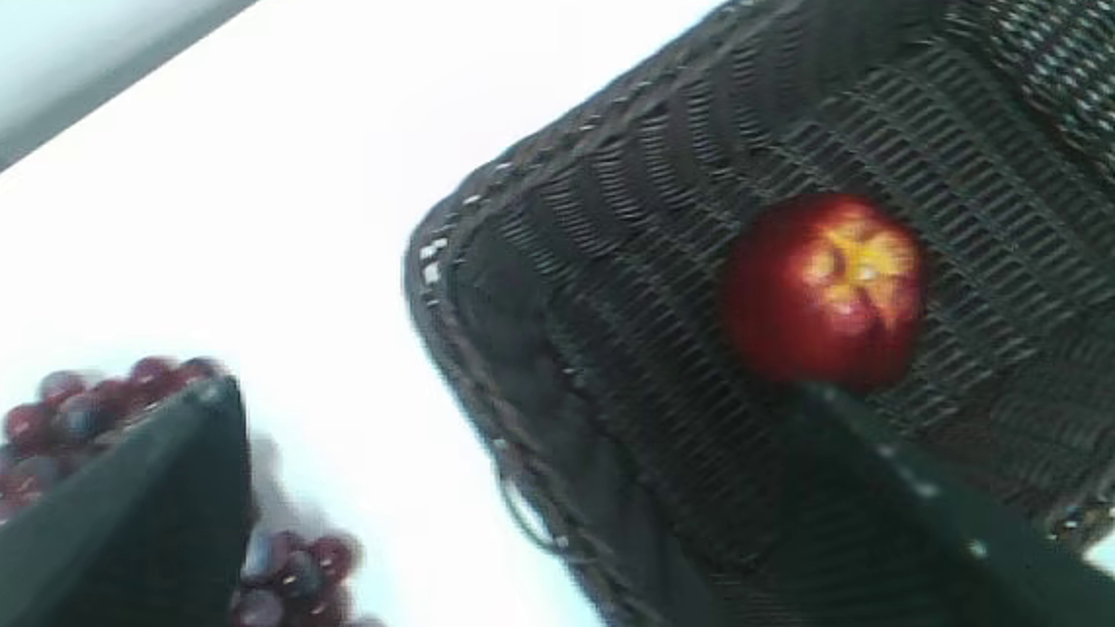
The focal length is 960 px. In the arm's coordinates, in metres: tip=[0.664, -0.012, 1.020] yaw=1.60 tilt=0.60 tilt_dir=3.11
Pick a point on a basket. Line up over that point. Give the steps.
Basket: at (916, 63)
Going straight down, the gripper lands at: (476, 441)
Gap right in the image: about 0.172 m
Gap up in the image: about 0.148 m
Image right, in the arm's axes = (cos(yaw), sin(yaw)) = (cos(1.60), sin(1.60)) = (-0.029, 1.000)
Image up, in the arm's axes = (-sin(yaw), cos(yaw)) = (-1.000, -0.029)
Move = gap right * image right + gap up * image up = 0.172 * (-0.029, 1.000) + 0.148 * (-1.000, -0.029) = (-0.153, 0.168) m
Target = tip + move = (0.664, -0.012) + (-0.153, 0.168) = (0.511, 0.156) m
Distance to move = sqrt((-0.153)^2 + 0.168^2) = 0.227 m
Already lined up (within 0.02 m)? 0.227 >= 0.02, so no
